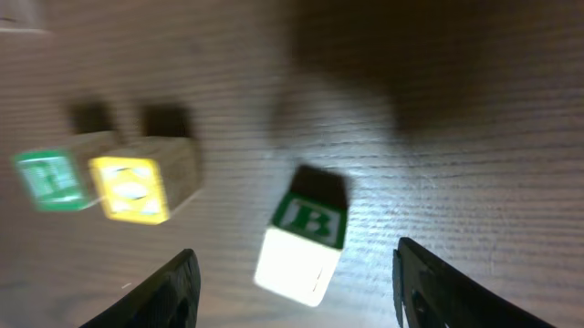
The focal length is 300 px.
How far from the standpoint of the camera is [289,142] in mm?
131

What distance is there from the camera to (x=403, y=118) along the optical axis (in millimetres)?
115

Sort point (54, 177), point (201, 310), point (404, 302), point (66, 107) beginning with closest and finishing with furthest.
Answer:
point (404, 302) → point (54, 177) → point (66, 107) → point (201, 310)

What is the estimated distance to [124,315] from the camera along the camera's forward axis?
5.7 centimetres

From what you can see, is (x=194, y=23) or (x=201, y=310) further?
(x=201, y=310)

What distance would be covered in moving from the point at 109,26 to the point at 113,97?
3.2cm

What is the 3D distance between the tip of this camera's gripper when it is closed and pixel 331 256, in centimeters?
2.2

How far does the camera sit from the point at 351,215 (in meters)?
0.136

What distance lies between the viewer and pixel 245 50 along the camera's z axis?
12.1 centimetres

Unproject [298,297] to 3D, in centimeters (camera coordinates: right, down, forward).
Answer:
(0.4, 5.6, 12.1)

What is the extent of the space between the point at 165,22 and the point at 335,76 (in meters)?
0.076

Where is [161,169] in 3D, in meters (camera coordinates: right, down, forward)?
(-0.052, 0.003, 0.122)

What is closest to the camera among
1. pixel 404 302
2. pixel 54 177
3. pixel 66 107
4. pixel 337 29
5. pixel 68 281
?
pixel 404 302

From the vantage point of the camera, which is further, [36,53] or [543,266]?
[36,53]

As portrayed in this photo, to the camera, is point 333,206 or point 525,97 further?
point 333,206

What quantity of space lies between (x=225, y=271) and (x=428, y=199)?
11.6 centimetres

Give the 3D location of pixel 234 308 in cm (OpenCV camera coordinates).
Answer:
(-3.3, 8.9, 17.9)

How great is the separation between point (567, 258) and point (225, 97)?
0.156m

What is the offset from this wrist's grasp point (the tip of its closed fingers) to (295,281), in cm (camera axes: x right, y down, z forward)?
(0.3, 1.3, 2.4)

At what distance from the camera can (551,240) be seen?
0.117 m

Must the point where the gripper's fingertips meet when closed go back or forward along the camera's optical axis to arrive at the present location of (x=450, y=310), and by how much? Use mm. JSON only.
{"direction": "back", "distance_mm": 31}

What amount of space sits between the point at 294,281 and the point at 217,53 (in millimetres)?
100

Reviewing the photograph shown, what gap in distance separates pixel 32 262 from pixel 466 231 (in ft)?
0.936

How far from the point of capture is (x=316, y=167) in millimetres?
132

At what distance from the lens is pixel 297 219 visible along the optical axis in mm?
121

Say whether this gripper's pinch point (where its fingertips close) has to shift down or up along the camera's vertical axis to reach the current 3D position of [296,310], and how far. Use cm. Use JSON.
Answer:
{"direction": "down", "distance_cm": 4.9}

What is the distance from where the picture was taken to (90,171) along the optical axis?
13.8 cm
